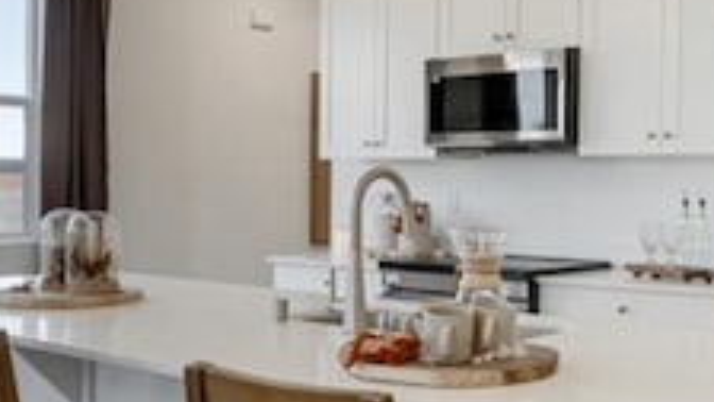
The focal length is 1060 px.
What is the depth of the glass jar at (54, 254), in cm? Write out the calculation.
Edges: (57, 207), (49, 291)
Real size ≈ 23.2 cm
Size in the image = √((57 − 49)² + (291 − 207)²) = 84 px
Distance = focal length × real size / size in the image = 1060 × 23.2 / 84 = 292.8 cm
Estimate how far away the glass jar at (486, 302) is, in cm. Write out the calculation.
Edges: (473, 229), (494, 357)
Real size ≈ 23.6 cm
Size in the image = √((494 − 473)² + (357 − 229)²) = 130 px
Distance = focal length × real size / size in the image = 1060 × 23.6 / 130 = 192.4 cm
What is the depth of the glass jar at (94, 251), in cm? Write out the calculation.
Edges: (91, 210), (92, 292)
Real size ≈ 22.4 cm
Size in the image = √((92 − 91)² + (292 − 210)²) = 82 px
Distance = focal length × real size / size in the image = 1060 × 22.4 / 82 = 289.6 cm
